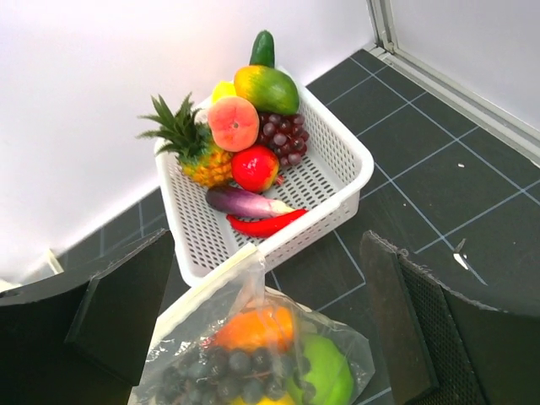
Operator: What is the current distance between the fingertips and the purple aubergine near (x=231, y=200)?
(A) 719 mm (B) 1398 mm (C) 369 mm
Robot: C
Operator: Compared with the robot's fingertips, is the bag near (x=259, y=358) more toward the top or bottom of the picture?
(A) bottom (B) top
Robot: A
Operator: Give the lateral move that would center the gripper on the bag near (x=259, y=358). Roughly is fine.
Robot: 7 mm left
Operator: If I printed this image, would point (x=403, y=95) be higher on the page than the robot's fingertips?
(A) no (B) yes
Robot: B
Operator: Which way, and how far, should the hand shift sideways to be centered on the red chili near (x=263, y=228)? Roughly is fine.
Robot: 9 mm left
